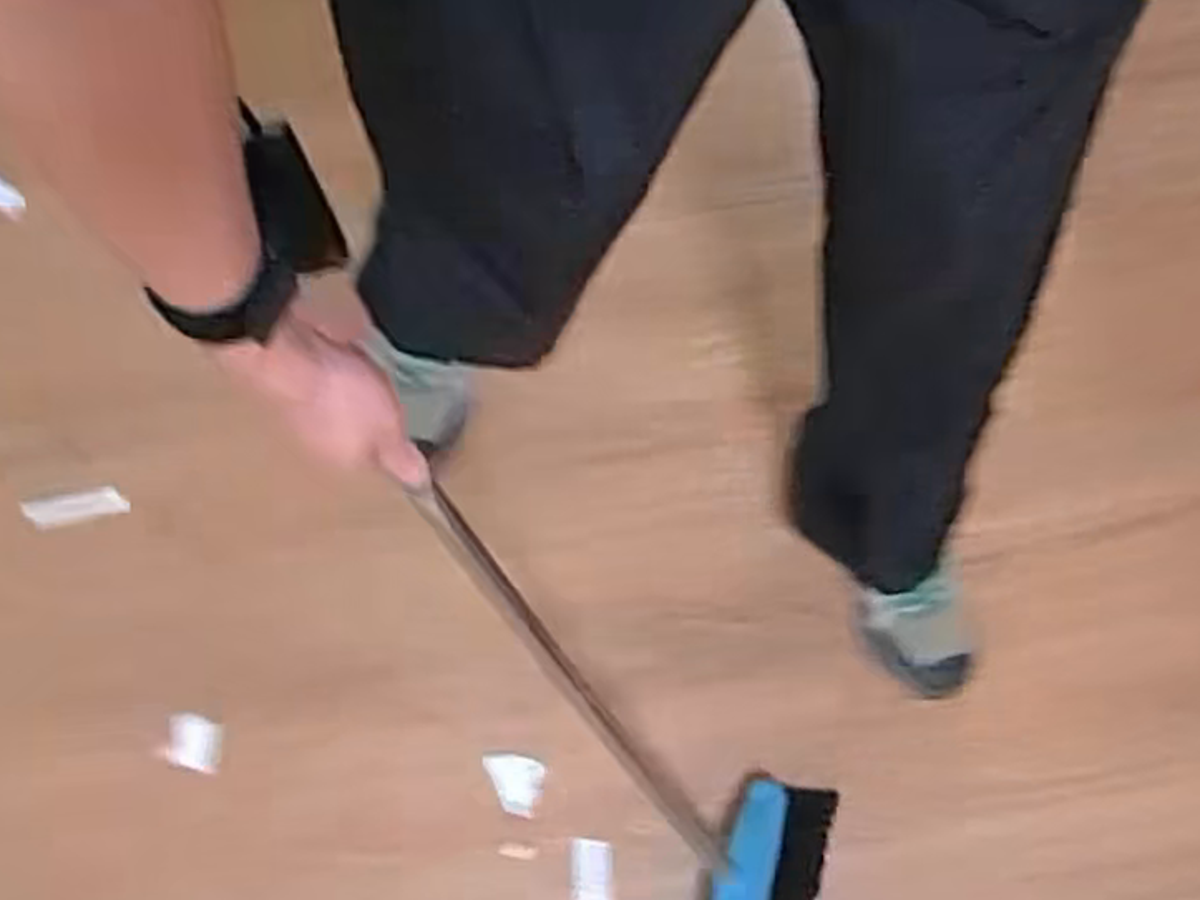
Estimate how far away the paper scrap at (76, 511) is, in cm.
116.7
